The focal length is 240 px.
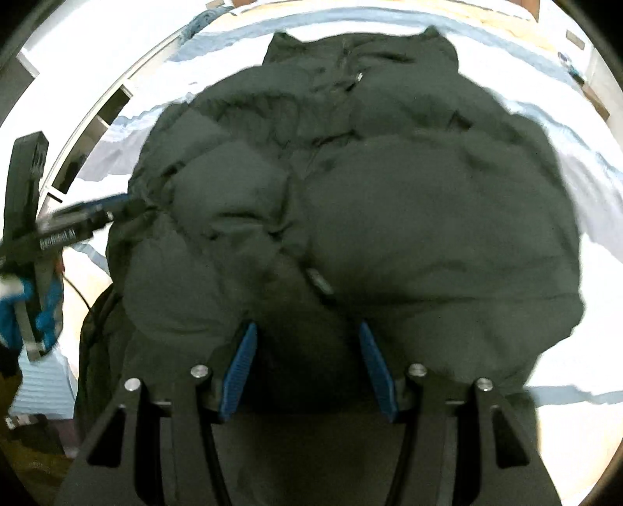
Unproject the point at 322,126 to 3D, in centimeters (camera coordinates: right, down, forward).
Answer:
(1.6, -15.1, 23.8)

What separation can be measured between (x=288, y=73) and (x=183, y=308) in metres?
0.30

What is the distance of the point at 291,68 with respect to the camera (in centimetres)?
24.8

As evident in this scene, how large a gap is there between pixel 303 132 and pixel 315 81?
79mm

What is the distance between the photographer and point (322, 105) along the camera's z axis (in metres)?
0.23

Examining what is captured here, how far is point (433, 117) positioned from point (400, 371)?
23.2cm

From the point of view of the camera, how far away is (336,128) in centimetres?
23.3

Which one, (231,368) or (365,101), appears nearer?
(231,368)

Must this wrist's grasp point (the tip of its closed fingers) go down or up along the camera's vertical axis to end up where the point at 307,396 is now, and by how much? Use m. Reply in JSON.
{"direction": "down", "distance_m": 0.033}

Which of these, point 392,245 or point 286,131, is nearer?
point 392,245

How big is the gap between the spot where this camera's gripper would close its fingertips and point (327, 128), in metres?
0.21

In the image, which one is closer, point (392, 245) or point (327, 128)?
point (392, 245)

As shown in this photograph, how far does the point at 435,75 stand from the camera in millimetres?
187

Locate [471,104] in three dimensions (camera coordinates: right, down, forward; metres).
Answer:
(0.171, -0.164, 0.166)

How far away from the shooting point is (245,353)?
9.5 centimetres

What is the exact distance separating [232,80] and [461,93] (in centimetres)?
29.9

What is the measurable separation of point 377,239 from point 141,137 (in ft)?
2.04

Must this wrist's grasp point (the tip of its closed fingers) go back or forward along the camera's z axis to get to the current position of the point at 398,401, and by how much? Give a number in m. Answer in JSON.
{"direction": "back", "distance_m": 0.063}

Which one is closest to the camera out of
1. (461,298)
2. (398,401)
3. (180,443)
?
(180,443)

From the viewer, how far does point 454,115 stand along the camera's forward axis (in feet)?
0.57

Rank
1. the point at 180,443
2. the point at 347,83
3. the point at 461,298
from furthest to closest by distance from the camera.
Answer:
1. the point at 347,83
2. the point at 461,298
3. the point at 180,443

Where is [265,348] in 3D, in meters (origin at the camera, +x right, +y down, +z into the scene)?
(-0.022, 0.045, 0.120)

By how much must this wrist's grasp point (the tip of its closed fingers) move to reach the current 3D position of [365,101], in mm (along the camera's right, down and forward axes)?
(61, -214, 87)

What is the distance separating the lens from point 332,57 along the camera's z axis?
0.799 ft

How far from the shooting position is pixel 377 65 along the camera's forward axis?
0.723 feet

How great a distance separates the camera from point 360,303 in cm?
12.4

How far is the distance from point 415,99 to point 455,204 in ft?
0.51
